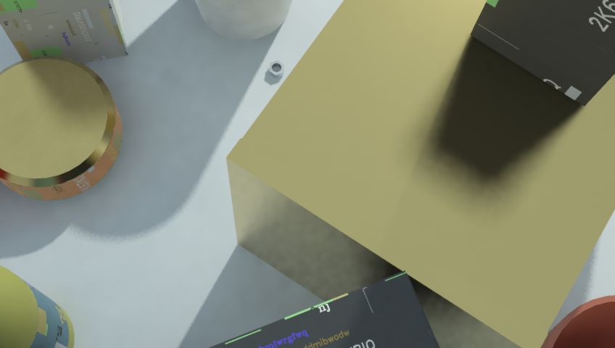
Question: what depth is the surface at <101, 172> at
[m] Leave out the unit.
Answer: 0.508

Question: Tell me which of the can located at <56, 127> and the surface at <357, 150> is more distant from the lens.
Answer: can located at <56, 127>

Question: Tell me: the surface at <413, 145> or the nut located at <276, 64>, which is nearer the camera?
Answer: surface at <413, 145>

Question: Does the surface at <388, 243> lie farther from the camera than the surface at <81, 115>?
Answer: No

Question: Let me know the depth of the surface at <431, 23>. [m] Leave out the unit.
Answer: 0.386

Question: I'd like the distance from the camera to the surface at <100, 333>. [m] Leave out the unit.
Answer: 0.489

Question: how far the nut located at <276, 64> from the can located at <56, 127>
[m] Leave out the unit.
Answer: 0.147

Question: What is the Euclidean distance between the surface at <413, 145> and the surface at <388, 243>? [m] Leave out the unit.
Answer: 0.046

